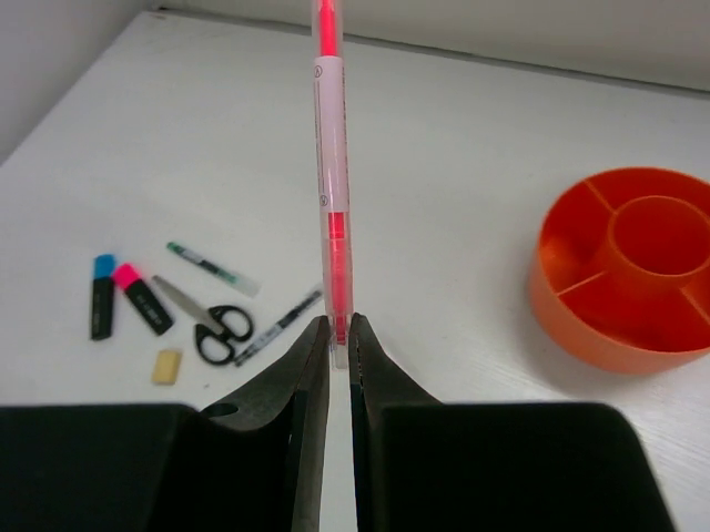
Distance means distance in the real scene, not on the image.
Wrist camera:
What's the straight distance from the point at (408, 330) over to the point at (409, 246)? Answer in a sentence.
The estimated distance from the point at (409, 246) to the point at (408, 330) is 9.1 cm.
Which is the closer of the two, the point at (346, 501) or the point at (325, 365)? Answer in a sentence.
The nearer to the camera, of the point at (346, 501) and the point at (325, 365), is the point at (346, 501).
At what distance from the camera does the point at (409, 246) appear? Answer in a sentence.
The point at (409, 246) lies at roughly 45.7 cm from the camera.
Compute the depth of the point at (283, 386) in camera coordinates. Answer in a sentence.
The point at (283, 386) sits 8.6 cm from the camera.
